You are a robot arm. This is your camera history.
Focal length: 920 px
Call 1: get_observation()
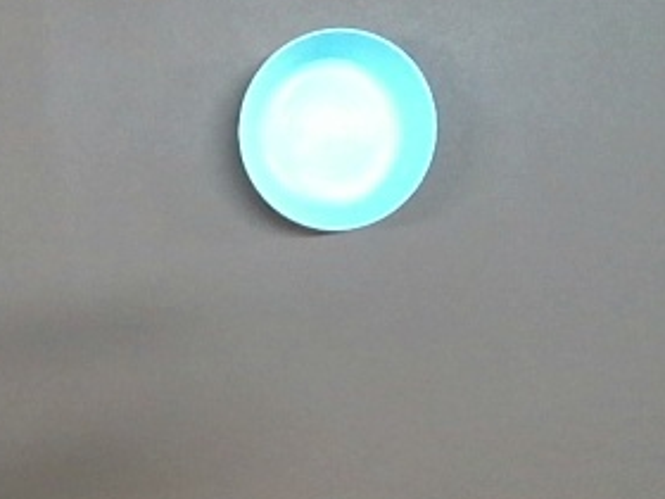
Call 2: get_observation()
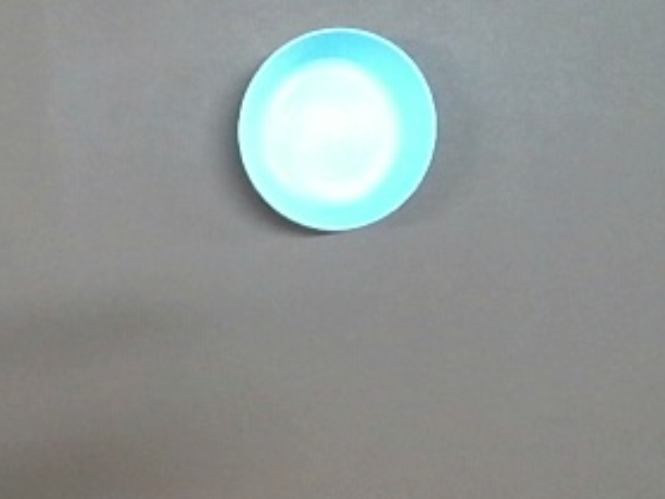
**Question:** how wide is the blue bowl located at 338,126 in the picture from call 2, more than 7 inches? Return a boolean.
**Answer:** false

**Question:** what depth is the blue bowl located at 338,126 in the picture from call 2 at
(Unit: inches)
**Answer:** 23.4 inches

